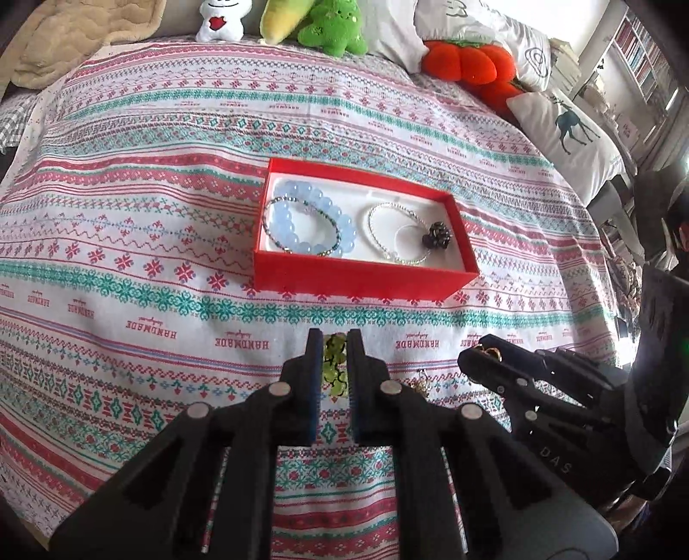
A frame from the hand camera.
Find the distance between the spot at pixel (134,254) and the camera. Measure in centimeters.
16.9
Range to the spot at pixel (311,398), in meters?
0.076
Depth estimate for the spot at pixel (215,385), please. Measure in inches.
6.1
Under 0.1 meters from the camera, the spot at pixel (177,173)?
No
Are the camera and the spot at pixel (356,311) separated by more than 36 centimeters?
No
